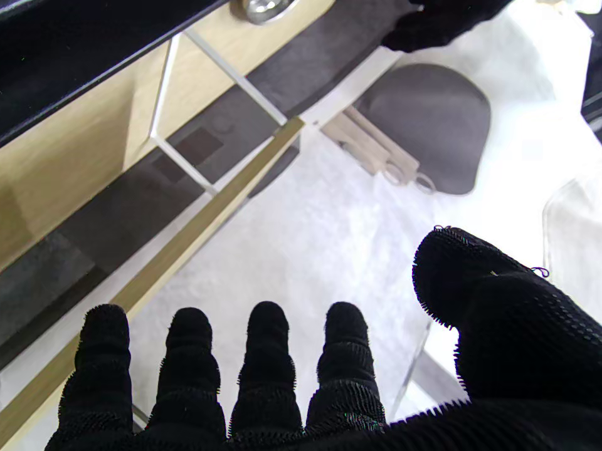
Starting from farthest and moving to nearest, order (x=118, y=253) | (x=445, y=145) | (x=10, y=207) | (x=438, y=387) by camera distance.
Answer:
(x=445, y=145)
(x=438, y=387)
(x=118, y=253)
(x=10, y=207)

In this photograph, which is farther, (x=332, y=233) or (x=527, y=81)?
(x=527, y=81)

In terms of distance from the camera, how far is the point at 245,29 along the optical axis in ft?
1.644

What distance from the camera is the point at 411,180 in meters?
0.749

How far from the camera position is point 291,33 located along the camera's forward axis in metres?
0.718

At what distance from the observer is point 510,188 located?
2.824 ft

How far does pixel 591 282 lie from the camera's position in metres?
0.814

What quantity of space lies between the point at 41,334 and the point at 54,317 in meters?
0.023

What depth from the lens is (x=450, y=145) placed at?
0.834 meters

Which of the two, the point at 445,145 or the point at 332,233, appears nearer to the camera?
the point at 332,233

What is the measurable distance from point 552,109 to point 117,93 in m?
0.955

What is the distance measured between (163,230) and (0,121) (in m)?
0.321

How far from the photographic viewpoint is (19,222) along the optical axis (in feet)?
1.133

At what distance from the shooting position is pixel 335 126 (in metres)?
0.727

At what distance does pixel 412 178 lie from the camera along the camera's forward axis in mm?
754

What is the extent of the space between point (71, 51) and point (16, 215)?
238mm

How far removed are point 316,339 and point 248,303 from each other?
118 mm

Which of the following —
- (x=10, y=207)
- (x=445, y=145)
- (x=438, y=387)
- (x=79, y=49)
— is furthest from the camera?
(x=445, y=145)

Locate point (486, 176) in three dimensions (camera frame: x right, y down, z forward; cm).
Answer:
(43.3, -11.4, 84.7)

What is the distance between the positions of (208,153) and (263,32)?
0.229 meters

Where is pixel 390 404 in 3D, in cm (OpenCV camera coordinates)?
(13.3, 27.0, 52.7)

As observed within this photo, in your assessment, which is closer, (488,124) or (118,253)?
(118,253)

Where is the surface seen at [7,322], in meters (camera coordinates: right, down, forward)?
(-0.344, 0.114, 0.369)
